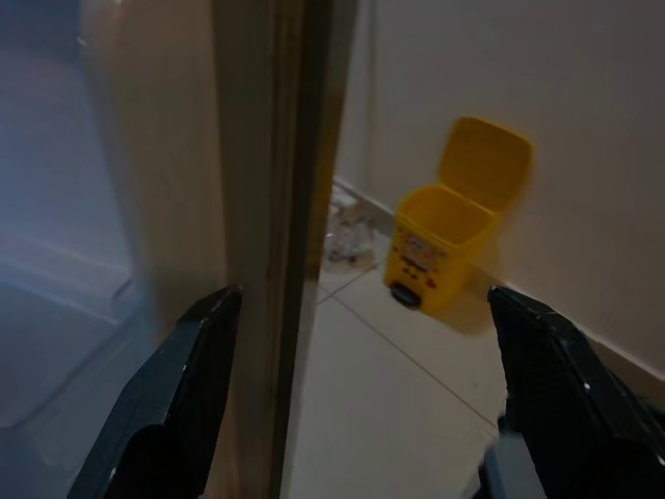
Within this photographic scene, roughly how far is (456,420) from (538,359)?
87.5 centimetres

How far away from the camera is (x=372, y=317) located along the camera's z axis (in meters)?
1.00

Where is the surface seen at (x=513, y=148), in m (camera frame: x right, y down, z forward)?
(0.371, -0.210, 0.883)

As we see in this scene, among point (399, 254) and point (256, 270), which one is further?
point (399, 254)

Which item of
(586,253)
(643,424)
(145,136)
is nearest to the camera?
(643,424)

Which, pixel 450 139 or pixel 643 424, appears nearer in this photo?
pixel 643 424

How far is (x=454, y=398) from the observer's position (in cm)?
89.2

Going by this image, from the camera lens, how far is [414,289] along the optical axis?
101.9 cm

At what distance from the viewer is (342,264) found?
3.679ft

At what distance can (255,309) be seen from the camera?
0.12 metres

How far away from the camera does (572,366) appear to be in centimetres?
7.4

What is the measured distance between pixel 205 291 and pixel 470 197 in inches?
37.61

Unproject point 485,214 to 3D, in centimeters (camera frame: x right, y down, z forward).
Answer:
(34.1, -7.8, 96.7)

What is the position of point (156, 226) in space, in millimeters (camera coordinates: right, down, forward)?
(-45, -6, 105)

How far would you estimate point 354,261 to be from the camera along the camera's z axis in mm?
1138

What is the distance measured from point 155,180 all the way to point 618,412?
10.2 centimetres

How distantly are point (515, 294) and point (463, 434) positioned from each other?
866 millimetres

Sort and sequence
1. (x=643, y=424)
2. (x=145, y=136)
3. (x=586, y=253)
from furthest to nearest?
1. (x=586, y=253)
2. (x=145, y=136)
3. (x=643, y=424)

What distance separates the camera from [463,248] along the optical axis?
896 mm

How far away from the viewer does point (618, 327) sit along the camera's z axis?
90.0 cm

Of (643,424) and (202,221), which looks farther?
(202,221)

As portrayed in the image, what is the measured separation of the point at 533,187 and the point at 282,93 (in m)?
0.92
